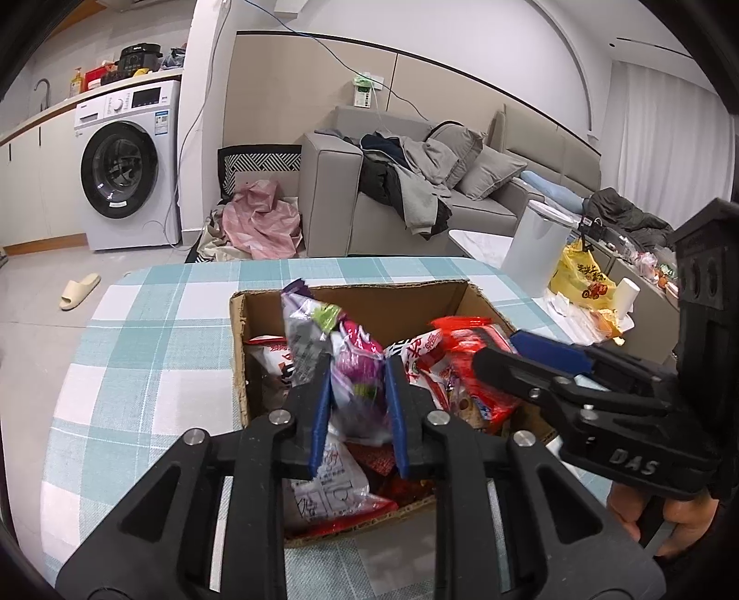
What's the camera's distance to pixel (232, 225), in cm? The estimated depth of pixel (232, 225) from the camera is 140.6 cm.
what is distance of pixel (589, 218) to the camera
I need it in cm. From the viewpoint of this photo, pixel (589, 218) is 107.4 cm away.
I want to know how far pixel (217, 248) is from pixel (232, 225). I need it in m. Taking depth into account, pixel (217, 248) and pixel (232, 225) are 0.214 m apart.
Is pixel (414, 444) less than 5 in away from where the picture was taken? Yes
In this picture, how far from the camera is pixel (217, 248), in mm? The camera sees pixel (217, 248) at a depth of 1250 mm.
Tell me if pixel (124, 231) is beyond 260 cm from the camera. No
